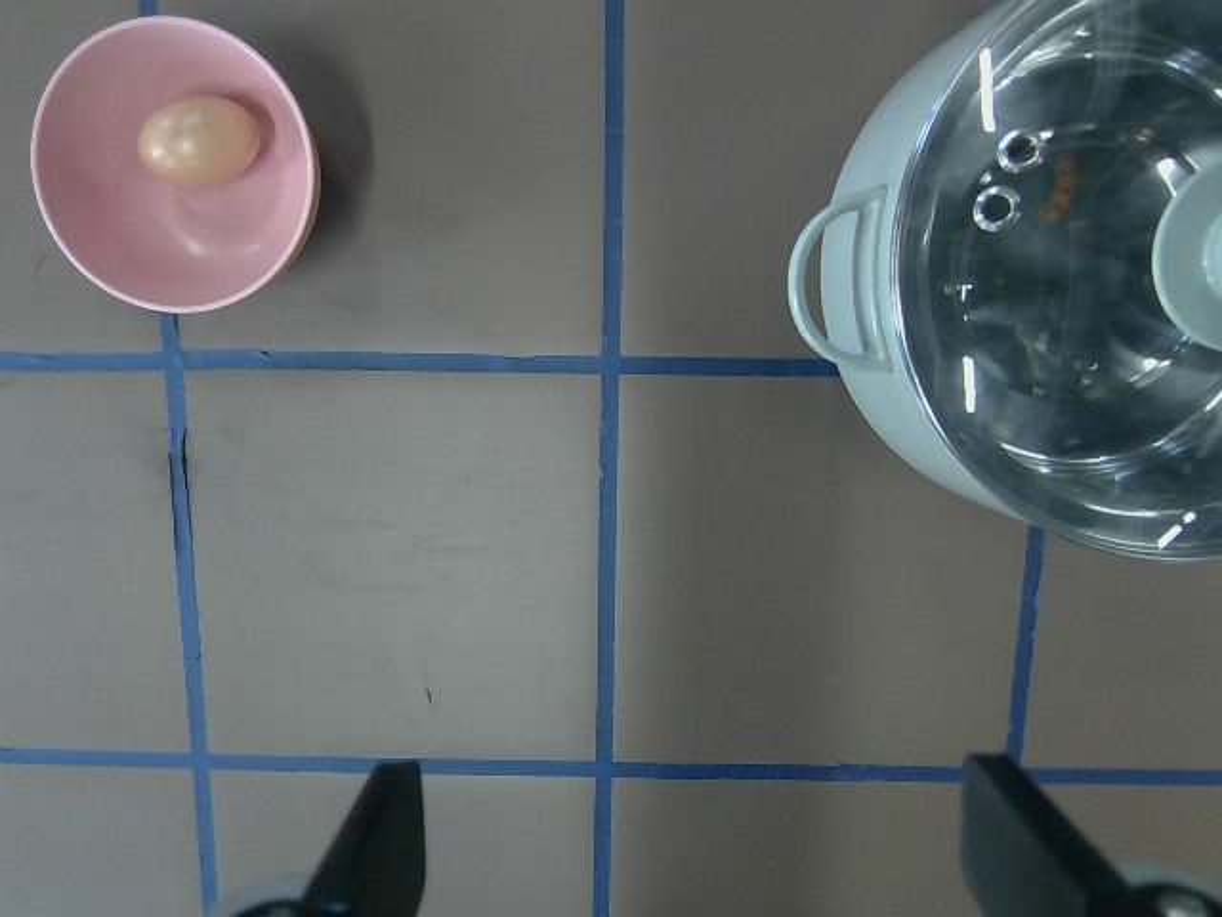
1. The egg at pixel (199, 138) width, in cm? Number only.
5.9
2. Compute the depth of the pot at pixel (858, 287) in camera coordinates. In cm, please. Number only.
36.2
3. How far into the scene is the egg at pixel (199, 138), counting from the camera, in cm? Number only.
43.6
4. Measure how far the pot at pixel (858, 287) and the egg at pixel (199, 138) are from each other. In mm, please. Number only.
327
